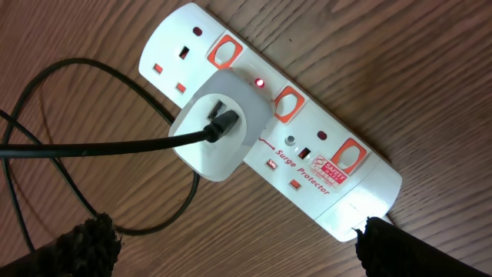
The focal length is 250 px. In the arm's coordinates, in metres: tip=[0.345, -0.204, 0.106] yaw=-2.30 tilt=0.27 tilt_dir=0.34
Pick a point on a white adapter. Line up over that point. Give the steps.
White adapter: pixel (224, 95)
Spot straight below the gripper: (273, 151)
Gap right in the image ≈ -0.025 m
Gap up in the image ≈ 0.042 m
Image right, in the arm's axes = (cos(yaw), sin(yaw)) = (cos(-2.30), sin(-2.30)) = (-0.666, -0.746)
Image up, in the arm's axes = (-sin(yaw), cos(yaw)) = (0.746, -0.666)
Move = gap right × image right + gap up × image up = -0.025 × (-0.666, -0.746) + 0.042 × (0.746, -0.666) = (0.048, -0.009) m
New position = tip + move = (0.345, -0.204) + (0.048, -0.009) = (0.393, -0.213) m
Distance to move = √(0.048² + (-0.009)²) = 0.049 m
Lined up already (within 0.02 m)? 0.049 ≥ 0.02, so no
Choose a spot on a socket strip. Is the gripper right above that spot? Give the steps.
Socket strip: pixel (308, 155)
Spot straight below the gripper: (273, 151)
Gap right in the image ≈ 0.025 m
Gap up in the image ≈ -0.001 m
Image right, in the arm's axes = (cos(yaw), sin(yaw)) = (cos(-2.30), sin(-2.30)) = (-0.666, -0.746)
Image up, in the arm's axes = (-sin(yaw), cos(yaw)) = (0.746, -0.666)
Move = gap right × image right + gap up × image up = 0.025 × (-0.666, -0.746) + (-0.001) × (0.746, -0.666) = (-0.017, -0.018) m
New position = tip + move = (0.345, -0.204) + (-0.017, -0.018) = (0.328, -0.222) m
Distance to move = √((-0.017)² + (-0.018)²) = 0.025 m
Lined up (within 0.02 m)? 0.025 ≥ 0.02, so no
